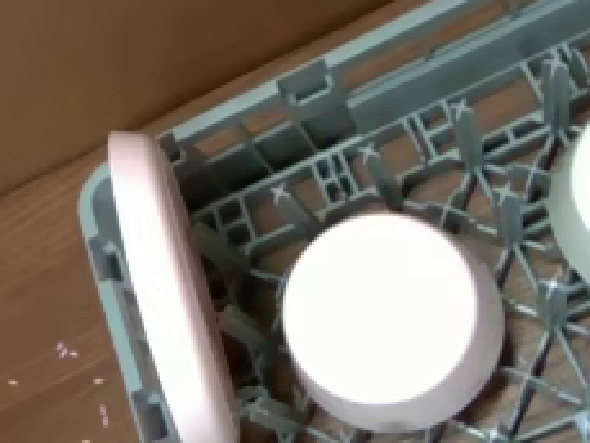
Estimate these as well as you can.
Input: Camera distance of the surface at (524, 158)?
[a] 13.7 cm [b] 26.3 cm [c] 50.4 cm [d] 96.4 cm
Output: [c]
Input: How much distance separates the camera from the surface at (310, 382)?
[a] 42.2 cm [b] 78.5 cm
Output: [a]
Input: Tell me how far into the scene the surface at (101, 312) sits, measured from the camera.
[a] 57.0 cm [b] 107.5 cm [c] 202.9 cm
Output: [a]
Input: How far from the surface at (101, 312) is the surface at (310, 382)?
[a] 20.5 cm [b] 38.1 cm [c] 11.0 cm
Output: [a]
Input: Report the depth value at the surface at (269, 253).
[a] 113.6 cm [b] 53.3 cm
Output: [b]
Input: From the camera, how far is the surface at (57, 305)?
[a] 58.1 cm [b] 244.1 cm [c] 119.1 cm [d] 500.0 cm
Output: [a]
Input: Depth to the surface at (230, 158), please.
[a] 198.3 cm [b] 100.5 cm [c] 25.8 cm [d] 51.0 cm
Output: [d]
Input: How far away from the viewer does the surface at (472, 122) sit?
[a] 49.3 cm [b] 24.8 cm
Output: [a]
